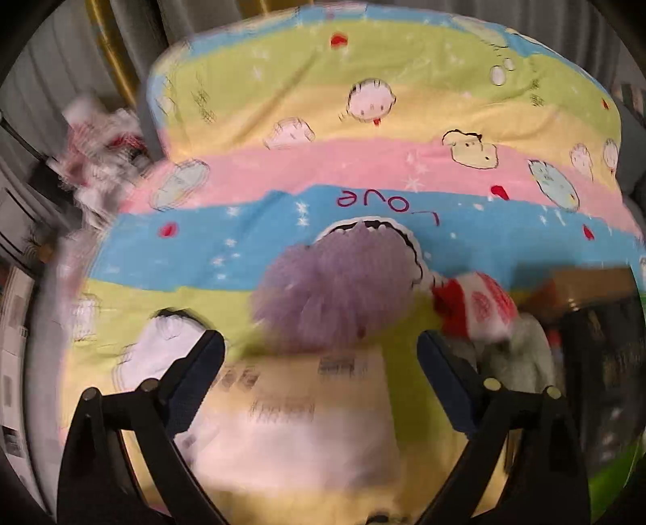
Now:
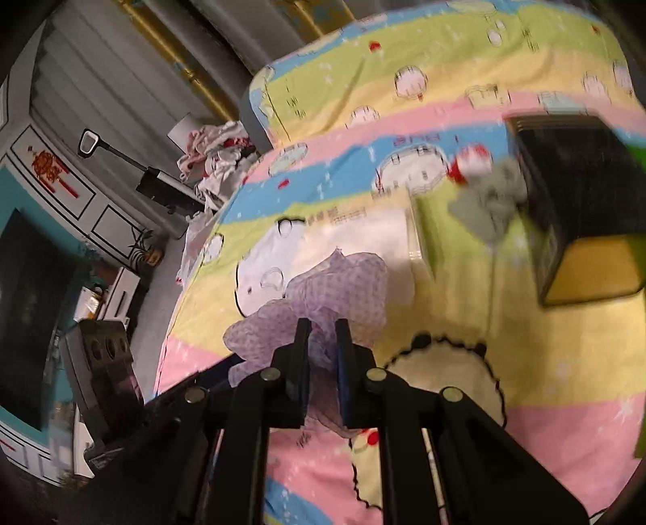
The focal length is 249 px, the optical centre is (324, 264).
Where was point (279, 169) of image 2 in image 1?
[167, 198]
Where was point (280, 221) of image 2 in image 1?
[165, 315]
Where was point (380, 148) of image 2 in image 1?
[316, 205]
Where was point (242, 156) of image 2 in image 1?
[131, 159]
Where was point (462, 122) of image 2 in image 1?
[441, 186]
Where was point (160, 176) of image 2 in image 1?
[51, 165]
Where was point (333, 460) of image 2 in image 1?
out of view
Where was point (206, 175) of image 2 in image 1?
[85, 183]
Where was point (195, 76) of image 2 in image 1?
[110, 44]
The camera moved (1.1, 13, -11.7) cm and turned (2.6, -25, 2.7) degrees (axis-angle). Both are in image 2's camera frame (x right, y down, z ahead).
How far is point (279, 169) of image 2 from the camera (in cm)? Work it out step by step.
In image 1: (167, 198)
Lens distortion: too large to triangulate
Estimated depth: about 49.7 cm
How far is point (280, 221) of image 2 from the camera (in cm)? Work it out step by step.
In image 1: (165, 315)
Lens distortion: too large to triangulate
Estimated depth: about 37.1 cm
